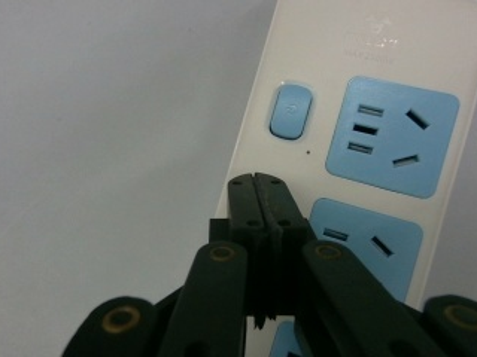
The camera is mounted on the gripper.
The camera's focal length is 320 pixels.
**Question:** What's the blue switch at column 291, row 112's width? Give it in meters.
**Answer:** 0.011 m

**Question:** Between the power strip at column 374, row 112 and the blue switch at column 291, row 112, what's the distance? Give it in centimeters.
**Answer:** 2.7 cm

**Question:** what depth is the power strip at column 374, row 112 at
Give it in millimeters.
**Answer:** 105 mm

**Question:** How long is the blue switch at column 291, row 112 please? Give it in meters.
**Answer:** 0.019 m

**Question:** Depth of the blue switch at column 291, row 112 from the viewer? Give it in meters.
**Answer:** 0.109 m

